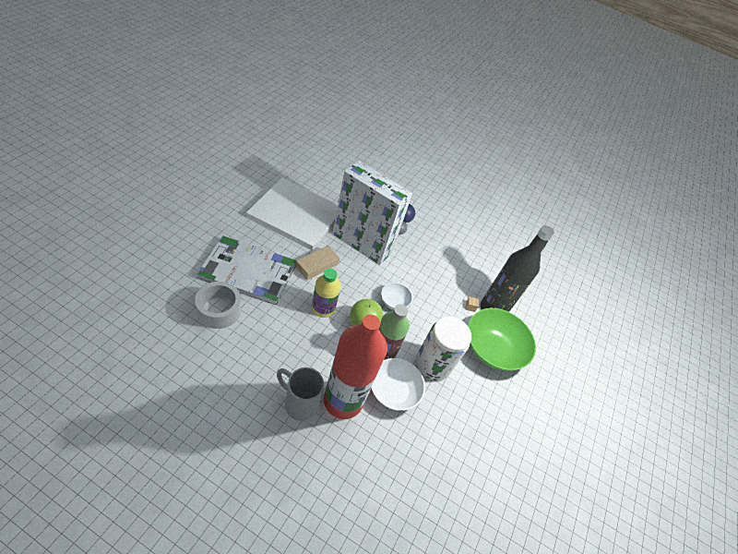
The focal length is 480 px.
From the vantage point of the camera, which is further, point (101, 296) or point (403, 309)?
point (101, 296)

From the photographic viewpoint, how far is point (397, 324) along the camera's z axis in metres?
1.01

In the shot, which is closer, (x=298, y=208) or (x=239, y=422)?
(x=239, y=422)

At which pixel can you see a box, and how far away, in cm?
[317,262], 121.9 cm

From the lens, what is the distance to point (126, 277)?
1118 mm

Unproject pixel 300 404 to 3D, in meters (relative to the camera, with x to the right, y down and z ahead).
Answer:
(-0.133, 0.247, 0.926)

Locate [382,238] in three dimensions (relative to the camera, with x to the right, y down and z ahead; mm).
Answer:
(34, -98, 1219)

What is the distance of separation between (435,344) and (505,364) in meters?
0.25

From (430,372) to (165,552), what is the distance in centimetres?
60.6

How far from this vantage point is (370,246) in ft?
4.14

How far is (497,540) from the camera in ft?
3.01

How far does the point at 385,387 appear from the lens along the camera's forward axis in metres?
1.07

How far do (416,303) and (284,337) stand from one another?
13.83 inches

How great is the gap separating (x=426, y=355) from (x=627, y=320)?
0.66 metres

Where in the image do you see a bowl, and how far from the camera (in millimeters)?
(396, 295), 1233 millimeters

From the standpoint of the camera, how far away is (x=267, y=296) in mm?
1138

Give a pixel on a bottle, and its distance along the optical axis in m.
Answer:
(517, 273), 1.113 m

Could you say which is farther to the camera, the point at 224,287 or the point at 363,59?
the point at 363,59

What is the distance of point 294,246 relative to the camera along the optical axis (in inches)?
50.19

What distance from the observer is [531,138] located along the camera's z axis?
183.6 cm
